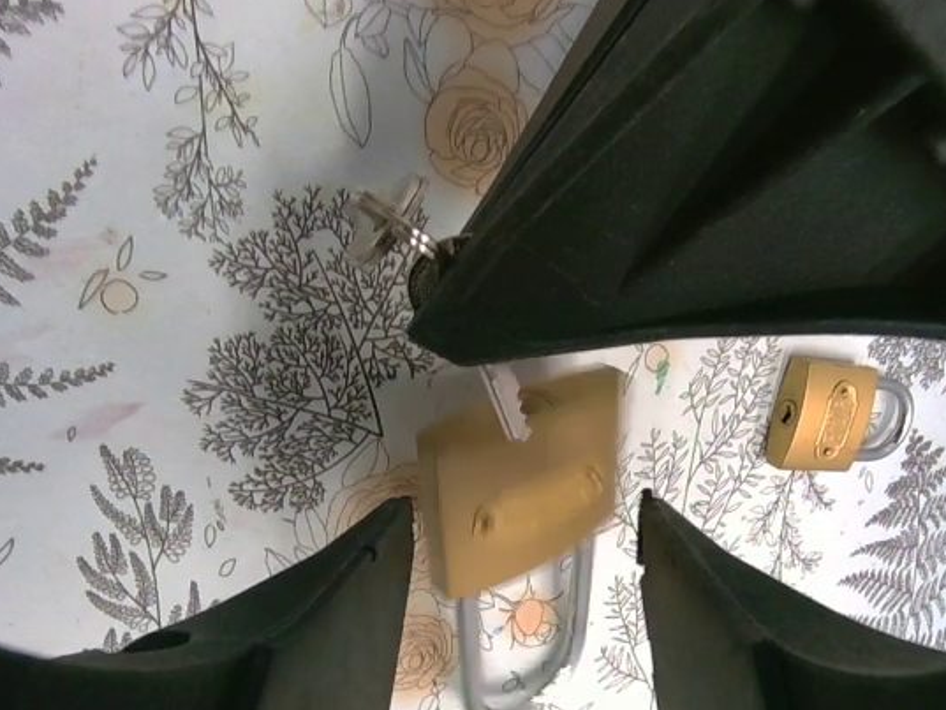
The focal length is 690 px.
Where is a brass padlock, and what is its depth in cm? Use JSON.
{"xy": [508, 506], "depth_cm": 16.0}
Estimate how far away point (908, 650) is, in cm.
7.1
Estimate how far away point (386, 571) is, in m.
0.12
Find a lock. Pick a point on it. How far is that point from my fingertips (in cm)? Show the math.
Where the fingertips would meet: at (524, 510), depth ≈ 14.9 cm
Lock: at (821, 430), depth ≈ 22.3 cm
Forward = object depth - fingertip depth = 22.3 - 14.9 = 7.4 cm
Right of the fingertips ≈ 9.5 cm
Down from the fingertips ≈ -1.6 cm
Distance = sqrt(forward^2 + right^2 + down^2) = sqrt(7.4^2 + 9.5^2 + (-1.6)^2) = 12.1 cm
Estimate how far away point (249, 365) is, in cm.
16.5
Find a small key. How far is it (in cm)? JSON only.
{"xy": [501, 379], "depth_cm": 14.7}
